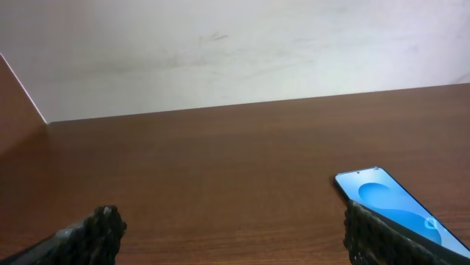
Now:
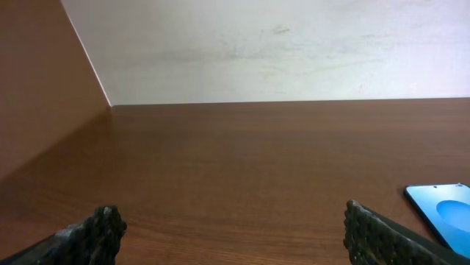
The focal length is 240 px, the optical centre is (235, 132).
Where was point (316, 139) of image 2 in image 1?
[259, 139]
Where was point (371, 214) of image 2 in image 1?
on the gripper
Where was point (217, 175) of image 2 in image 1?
[162, 186]
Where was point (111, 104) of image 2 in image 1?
[47, 122]
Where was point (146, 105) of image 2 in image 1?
[87, 120]
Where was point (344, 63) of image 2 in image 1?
[281, 66]
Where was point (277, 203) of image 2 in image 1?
[220, 206]
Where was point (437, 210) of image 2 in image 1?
[359, 193]
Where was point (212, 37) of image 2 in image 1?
[151, 46]
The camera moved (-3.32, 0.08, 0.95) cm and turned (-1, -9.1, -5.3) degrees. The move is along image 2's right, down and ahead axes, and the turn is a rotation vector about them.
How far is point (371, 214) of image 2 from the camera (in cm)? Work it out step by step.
Match in image 1: it moves with the camera, so can't triangulate
Estimated depth ~ 8.1 cm
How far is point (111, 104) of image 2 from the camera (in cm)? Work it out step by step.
Match in image 1: (47, 122)
Lens distortion: small
Corrected for the turn = (47, 122) rotated by (1, 9.1, 5.3) degrees = (104, 105)
Shift in x = 104 - 111 = -7 px, too small to triangulate
Estimated depth ~ 73.3 cm
